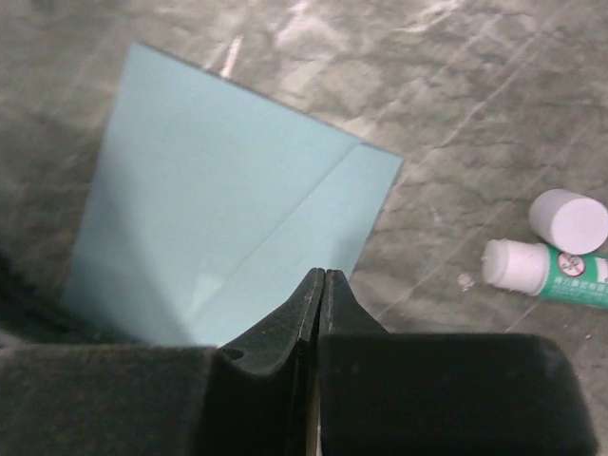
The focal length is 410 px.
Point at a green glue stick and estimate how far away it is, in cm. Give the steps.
Position in the image: (599, 280)
Edges: (596, 305), (605, 256)
Span in pixels = √((605 − 596)² + (305 − 256)²) = 50 px
True span ≈ 1.8 cm
Depth = focal length × true span / span in pixels = 410 × 1.8 / 50 = 14.8 cm
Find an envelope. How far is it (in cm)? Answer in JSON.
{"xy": [238, 192], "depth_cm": 16.3}
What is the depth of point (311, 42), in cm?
15.0
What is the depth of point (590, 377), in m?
0.171
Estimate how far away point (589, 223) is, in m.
0.137
